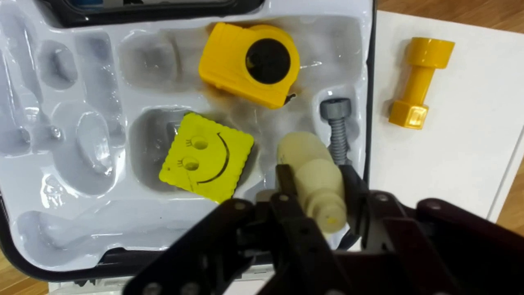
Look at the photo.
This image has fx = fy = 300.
estimated width of the yellow sponge @ (210, 150) (cm): 5
depth at the grey screw @ (335, 107) (cm): 20
